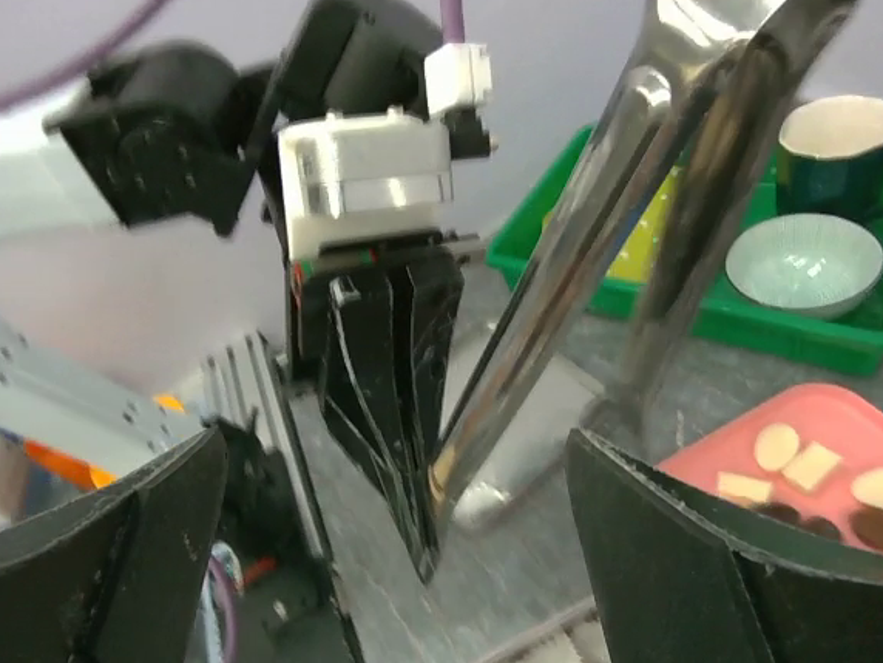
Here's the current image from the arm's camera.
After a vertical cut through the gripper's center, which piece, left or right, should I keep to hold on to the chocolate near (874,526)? right
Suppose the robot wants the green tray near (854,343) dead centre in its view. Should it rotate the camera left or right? right
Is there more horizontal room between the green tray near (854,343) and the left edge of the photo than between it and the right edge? yes
